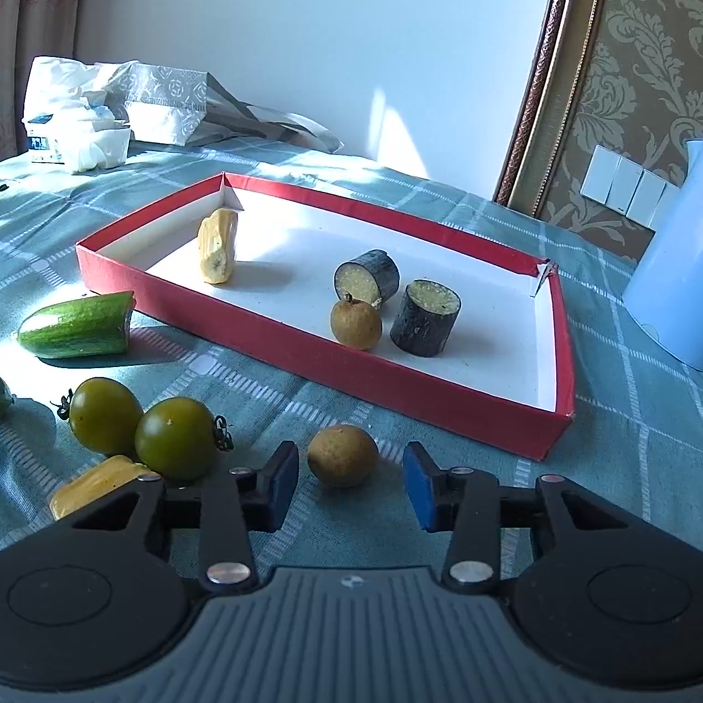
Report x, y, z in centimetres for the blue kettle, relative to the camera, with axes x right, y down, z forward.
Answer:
(34.3, -6.8, 29.4)
